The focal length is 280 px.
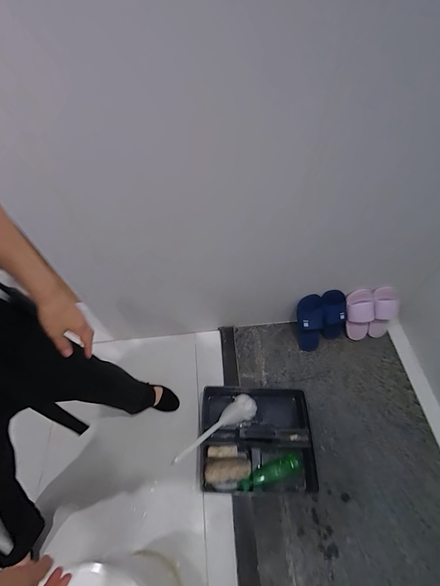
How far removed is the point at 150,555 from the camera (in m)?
0.86

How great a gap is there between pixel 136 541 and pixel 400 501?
871 mm

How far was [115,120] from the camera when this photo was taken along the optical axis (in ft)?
1.55

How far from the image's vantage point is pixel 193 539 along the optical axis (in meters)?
0.88

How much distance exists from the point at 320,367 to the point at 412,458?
41.1 cm

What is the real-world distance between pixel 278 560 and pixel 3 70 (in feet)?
4.41

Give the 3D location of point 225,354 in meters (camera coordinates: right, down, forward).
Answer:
(0.025, 0.266, 1.195)

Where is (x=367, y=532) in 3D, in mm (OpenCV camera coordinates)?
(467, 758, 872)

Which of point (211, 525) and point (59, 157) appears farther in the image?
point (211, 525)

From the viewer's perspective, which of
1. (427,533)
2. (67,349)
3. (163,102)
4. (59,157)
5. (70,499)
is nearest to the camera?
(163,102)

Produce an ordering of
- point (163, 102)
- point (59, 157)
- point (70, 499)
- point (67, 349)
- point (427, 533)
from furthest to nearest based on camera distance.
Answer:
1. point (70, 499)
2. point (427, 533)
3. point (59, 157)
4. point (67, 349)
5. point (163, 102)

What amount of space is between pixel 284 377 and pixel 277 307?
292mm

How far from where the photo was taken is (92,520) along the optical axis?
0.93 meters

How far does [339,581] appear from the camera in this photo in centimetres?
80.4

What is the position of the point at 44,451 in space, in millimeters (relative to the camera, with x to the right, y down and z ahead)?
(-666, 600, 1042)

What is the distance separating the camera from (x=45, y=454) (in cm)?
104.1

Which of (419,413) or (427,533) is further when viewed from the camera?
(419,413)

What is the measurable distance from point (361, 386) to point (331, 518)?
462mm

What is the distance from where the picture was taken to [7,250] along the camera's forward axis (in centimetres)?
40.4

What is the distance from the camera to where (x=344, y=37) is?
0.10 meters

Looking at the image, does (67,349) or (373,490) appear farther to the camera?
(373,490)

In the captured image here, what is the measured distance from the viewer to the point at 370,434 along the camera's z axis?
1011 millimetres

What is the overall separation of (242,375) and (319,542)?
56.0 centimetres
